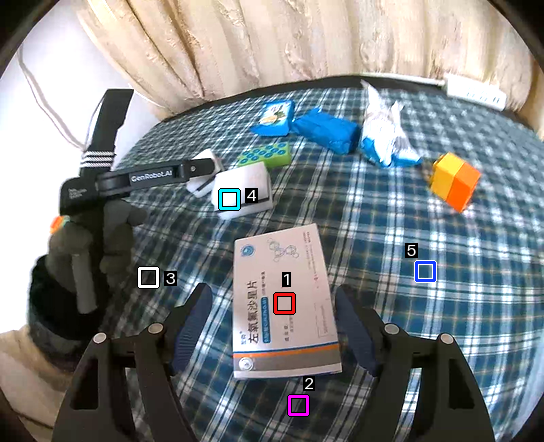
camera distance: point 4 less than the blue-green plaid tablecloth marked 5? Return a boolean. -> false
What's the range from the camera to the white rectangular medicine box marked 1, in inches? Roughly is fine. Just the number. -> 5
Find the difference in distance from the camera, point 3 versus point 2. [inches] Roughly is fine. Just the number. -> 4
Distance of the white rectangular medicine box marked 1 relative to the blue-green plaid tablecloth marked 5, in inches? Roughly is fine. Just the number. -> 4
